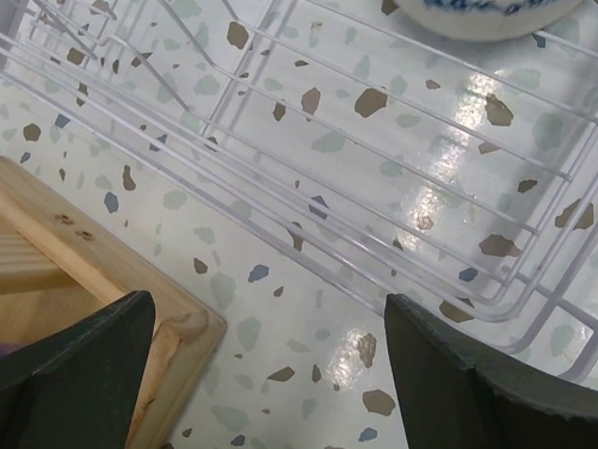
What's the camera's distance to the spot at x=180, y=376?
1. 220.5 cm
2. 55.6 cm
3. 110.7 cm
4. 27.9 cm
4. 27.9 cm
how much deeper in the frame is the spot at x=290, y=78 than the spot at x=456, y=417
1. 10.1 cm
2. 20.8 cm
2. 20.8 cm
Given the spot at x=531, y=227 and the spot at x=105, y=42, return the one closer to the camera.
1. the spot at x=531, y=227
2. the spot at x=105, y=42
1. the spot at x=531, y=227
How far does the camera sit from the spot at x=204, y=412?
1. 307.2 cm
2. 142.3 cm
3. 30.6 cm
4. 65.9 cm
3. 30.6 cm
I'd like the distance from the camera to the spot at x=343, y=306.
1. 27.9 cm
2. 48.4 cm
1. 27.9 cm
